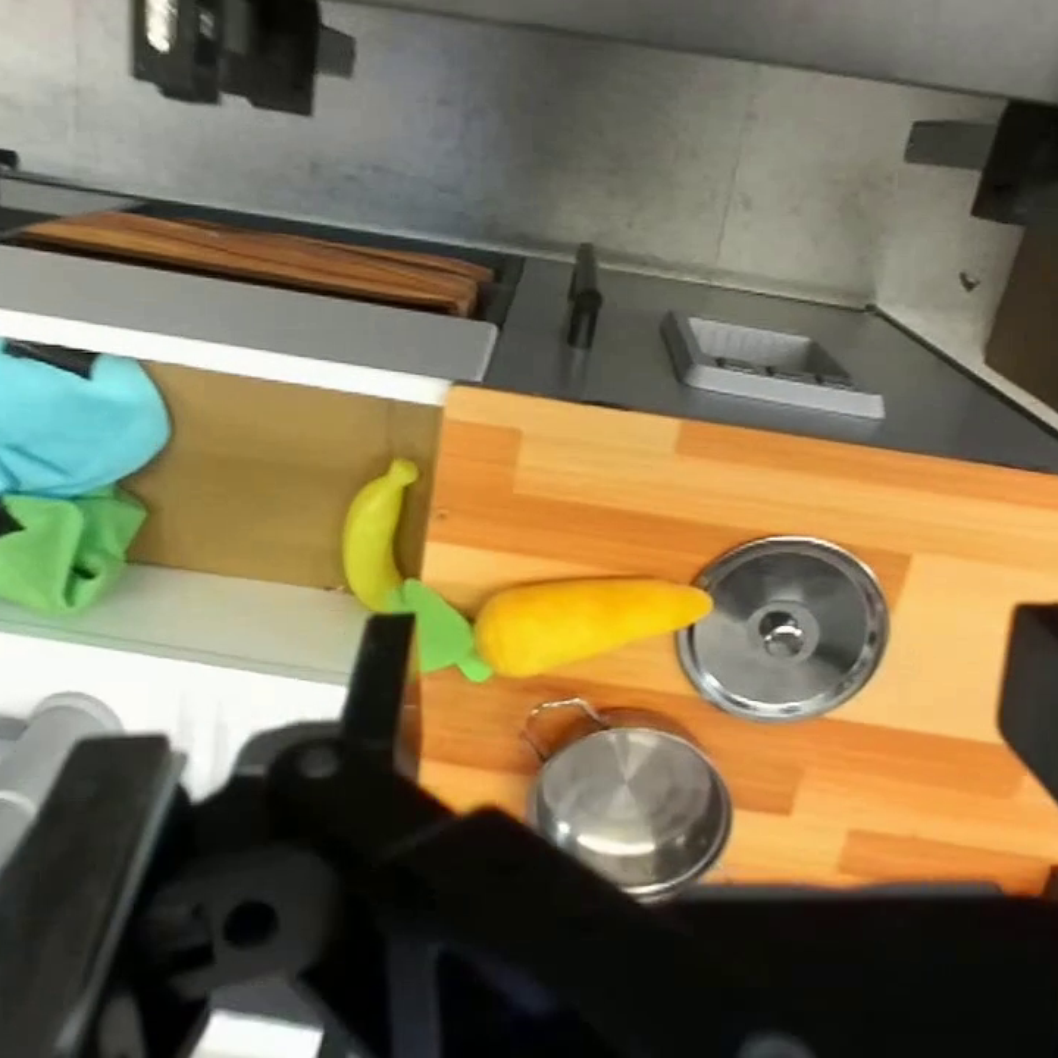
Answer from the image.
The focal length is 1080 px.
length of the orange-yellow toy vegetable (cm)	10.6
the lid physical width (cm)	8.4
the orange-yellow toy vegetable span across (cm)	3.4
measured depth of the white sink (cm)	53.6
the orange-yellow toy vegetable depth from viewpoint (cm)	48.6
